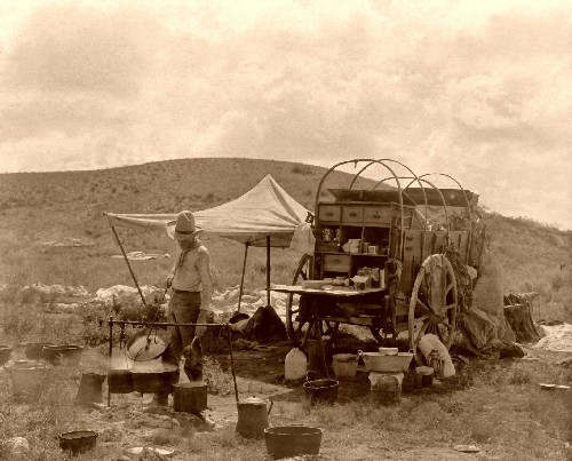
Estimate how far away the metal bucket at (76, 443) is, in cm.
564.8
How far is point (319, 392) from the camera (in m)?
7.898
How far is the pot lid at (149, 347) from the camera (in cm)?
700.8
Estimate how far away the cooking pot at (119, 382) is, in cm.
682.4
